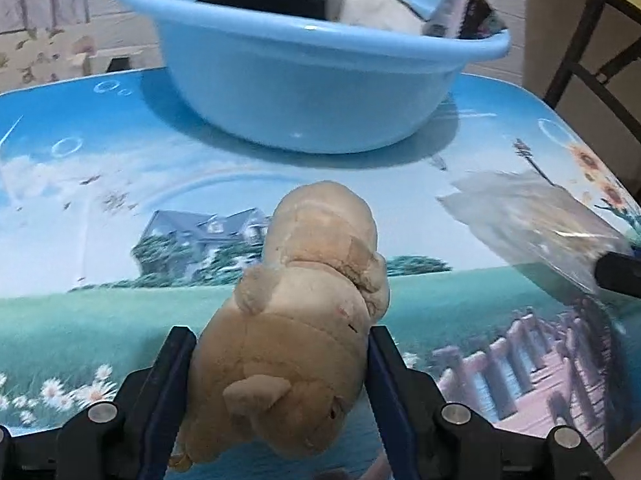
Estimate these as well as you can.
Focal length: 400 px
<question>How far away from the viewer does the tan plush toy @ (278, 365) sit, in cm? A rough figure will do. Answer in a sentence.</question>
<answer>The tan plush toy @ (278, 365) has a depth from the camera of 9 cm.</answer>
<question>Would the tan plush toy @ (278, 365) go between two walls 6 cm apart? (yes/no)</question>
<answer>yes</answer>
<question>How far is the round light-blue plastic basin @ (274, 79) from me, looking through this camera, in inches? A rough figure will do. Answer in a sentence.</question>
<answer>In camera coordinates, the round light-blue plastic basin @ (274, 79) has a depth of 7 in.</answer>
